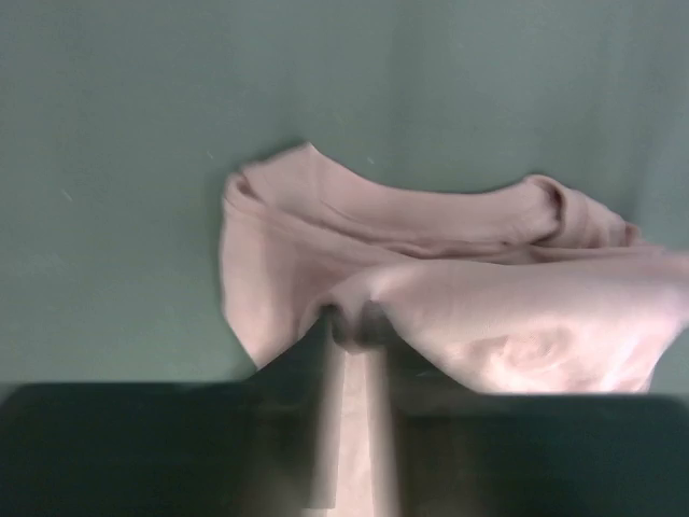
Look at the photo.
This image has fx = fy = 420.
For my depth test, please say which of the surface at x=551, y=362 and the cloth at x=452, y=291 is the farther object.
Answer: the surface at x=551, y=362
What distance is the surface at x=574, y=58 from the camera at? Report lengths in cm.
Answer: roughly 23.1 centimetres
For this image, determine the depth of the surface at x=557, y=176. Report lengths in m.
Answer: roughly 0.248 metres
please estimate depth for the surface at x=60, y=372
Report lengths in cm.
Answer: roughly 16.4 centimetres
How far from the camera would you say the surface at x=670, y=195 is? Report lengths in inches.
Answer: roughly 11.7 inches
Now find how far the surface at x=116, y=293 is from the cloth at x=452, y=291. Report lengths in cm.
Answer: roughly 13.5 centimetres
